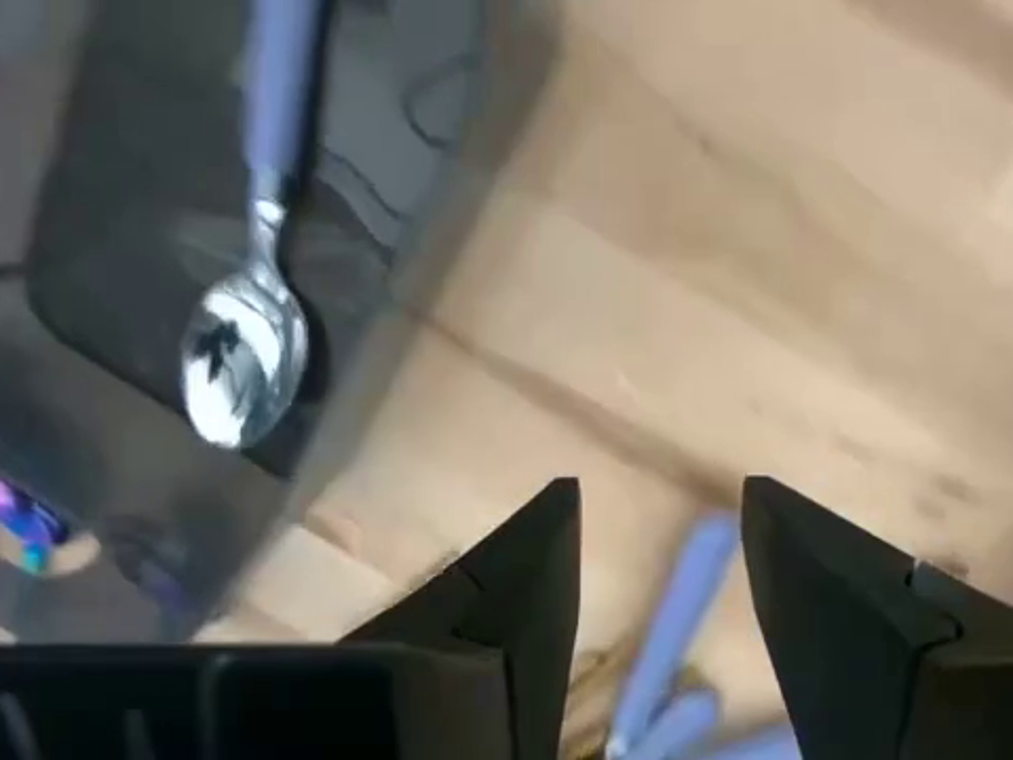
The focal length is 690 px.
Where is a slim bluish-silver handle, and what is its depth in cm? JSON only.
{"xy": [285, 98], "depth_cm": 18.8}
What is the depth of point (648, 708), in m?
0.231
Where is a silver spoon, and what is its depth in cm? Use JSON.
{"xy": [243, 345], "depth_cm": 20.4}
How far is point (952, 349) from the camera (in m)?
0.183
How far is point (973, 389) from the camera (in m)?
0.185
